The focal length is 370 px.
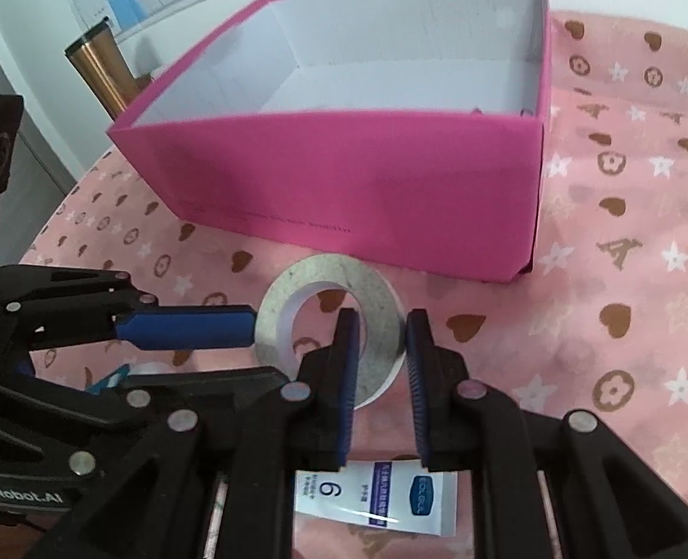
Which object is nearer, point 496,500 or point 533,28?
point 496,500

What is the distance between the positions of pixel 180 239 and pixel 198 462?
25.3 centimetres

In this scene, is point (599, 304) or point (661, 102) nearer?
point (599, 304)

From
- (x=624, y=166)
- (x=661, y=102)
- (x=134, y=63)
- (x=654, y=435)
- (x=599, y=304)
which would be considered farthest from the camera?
(x=134, y=63)

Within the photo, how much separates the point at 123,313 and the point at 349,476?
0.112m

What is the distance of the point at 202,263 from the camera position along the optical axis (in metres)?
0.261

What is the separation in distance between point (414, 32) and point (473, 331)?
0.939 feet

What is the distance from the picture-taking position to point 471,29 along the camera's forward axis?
26.1 centimetres

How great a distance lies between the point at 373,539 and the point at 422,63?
0.374 m

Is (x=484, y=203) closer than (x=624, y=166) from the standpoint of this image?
Yes

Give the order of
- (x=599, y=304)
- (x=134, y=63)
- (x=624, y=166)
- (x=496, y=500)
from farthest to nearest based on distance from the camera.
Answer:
(x=134, y=63) > (x=624, y=166) > (x=599, y=304) > (x=496, y=500)

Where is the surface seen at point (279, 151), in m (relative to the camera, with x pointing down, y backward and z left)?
(-0.056, -0.156, 0.030)

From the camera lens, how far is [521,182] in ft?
0.374

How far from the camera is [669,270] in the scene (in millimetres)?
139

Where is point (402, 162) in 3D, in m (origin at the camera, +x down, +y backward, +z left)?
(-0.043, -0.130, -0.021)

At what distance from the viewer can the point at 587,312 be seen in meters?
0.149

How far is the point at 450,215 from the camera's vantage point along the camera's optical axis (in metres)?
0.146

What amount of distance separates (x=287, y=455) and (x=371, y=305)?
0.215 ft

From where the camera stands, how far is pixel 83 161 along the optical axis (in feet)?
3.761

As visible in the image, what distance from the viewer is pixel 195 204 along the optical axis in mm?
256

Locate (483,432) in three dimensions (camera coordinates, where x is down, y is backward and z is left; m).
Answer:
(0.032, -0.066, -0.027)

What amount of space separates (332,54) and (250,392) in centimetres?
37.3

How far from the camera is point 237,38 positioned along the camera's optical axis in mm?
300
